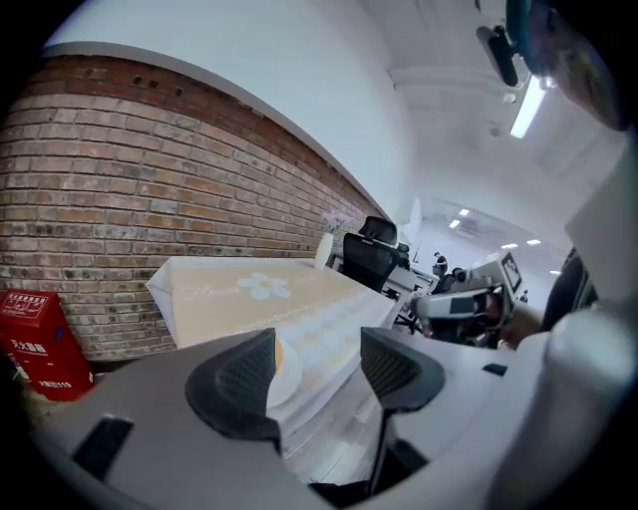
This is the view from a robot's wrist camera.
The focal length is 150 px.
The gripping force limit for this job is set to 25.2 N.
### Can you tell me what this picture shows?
A wide-angle view past two dark gripper fingers shows a cloth-covered table with a vase of flowers, a red box by a brick wall, and black chairs and equipment in the background.

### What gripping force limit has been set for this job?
25.2 N

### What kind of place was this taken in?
It is an indoor, office-like room with a brick wall and a table covered by a light cloth.

### Need to know the nearer one: the plate located at (x=288, y=377) or point (x=362, y=260).
the plate located at (x=288, y=377)

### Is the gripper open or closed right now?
It is open.

